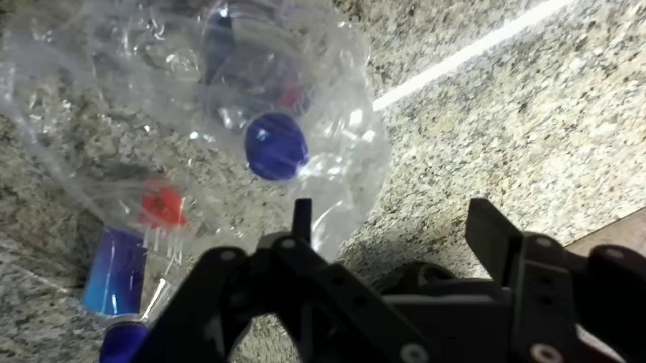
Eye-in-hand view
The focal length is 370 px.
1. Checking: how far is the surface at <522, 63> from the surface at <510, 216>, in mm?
258 mm
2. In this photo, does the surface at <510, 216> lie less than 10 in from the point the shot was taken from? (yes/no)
no
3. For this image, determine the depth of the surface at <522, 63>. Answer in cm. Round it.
40 cm
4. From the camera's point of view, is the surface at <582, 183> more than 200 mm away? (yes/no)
yes
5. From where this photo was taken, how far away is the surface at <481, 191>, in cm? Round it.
51 cm
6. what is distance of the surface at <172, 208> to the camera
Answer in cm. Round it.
35 cm
